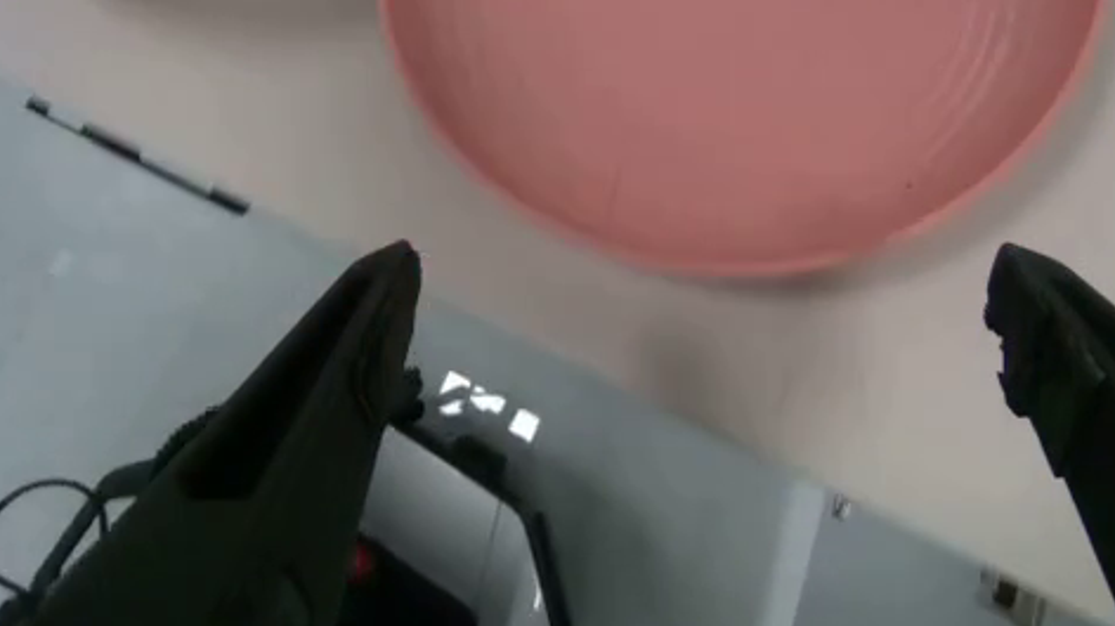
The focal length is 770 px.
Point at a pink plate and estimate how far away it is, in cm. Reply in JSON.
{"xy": [742, 36], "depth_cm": 19.4}
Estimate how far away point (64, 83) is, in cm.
21.9
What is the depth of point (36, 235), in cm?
108.9
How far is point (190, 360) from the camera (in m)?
1.02
